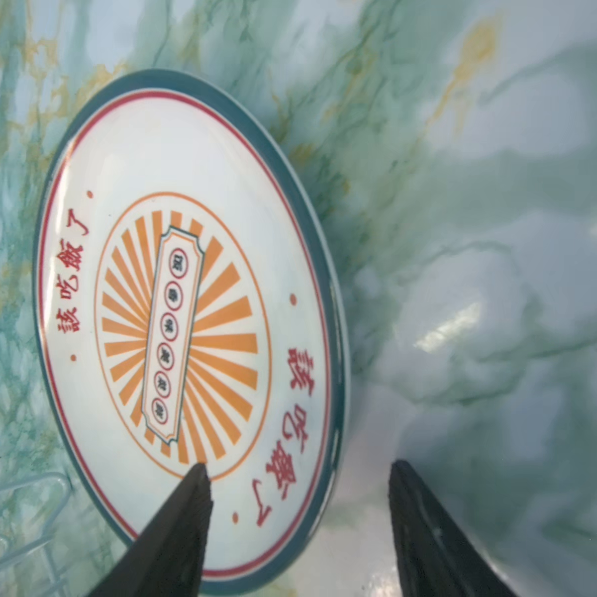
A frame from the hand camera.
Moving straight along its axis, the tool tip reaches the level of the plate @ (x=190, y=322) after 5.0 cm.
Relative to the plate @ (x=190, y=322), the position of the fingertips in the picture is lower.
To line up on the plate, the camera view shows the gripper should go up.
